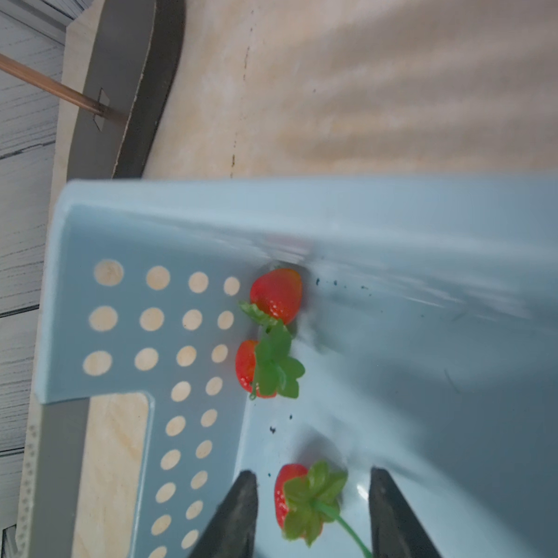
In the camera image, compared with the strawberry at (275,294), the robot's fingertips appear lower.
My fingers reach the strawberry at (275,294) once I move 1.7cm to the left, 3.0cm up and 5.0cm forward.
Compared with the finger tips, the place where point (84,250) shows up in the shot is higher.
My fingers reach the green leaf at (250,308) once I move 2.8cm to the left, 2.3cm up and 5.1cm forward.
